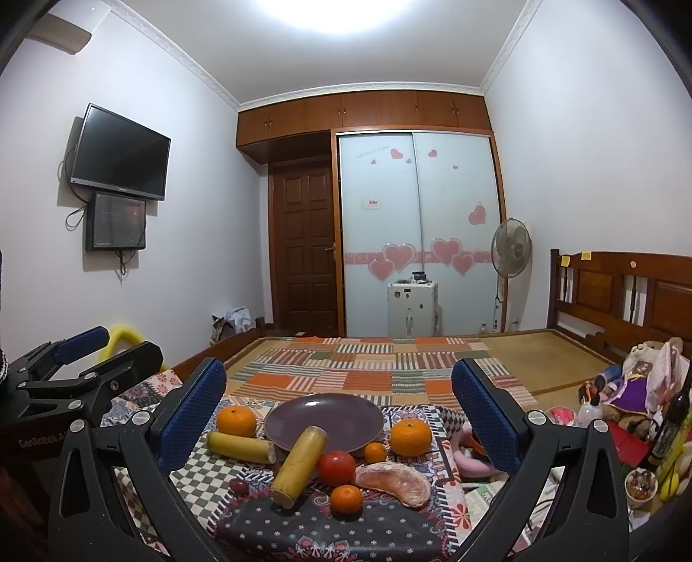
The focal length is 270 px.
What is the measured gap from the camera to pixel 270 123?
7.428 ft

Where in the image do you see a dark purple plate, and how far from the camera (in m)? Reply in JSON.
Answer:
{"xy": [323, 422], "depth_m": 0.419}

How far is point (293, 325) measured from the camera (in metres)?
3.13

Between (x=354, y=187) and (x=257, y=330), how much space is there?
1491 millimetres

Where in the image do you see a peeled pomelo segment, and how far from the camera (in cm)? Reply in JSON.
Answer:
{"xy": [394, 478], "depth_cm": 26.1}

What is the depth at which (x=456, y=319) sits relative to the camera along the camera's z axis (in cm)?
219.6

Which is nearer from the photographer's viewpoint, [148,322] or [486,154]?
[148,322]

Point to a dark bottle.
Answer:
(671, 428)

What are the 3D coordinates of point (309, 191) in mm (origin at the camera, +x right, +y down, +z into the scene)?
(-326, -1101, 2938)

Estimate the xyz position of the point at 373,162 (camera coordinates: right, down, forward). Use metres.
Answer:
(0.320, -1.117, 2.213)

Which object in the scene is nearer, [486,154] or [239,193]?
[486,154]

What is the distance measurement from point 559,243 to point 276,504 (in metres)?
1.86

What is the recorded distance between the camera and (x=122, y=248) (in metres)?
1.07

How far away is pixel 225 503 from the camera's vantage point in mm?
220

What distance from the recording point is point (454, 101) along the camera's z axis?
77.14 inches

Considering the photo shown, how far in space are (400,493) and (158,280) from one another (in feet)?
5.70

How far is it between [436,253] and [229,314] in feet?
5.93

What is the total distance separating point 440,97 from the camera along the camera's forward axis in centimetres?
197.8

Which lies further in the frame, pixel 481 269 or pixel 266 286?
pixel 266 286

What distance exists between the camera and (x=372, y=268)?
7.604ft

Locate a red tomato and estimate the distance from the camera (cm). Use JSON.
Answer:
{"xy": [336, 467], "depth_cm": 26.6}
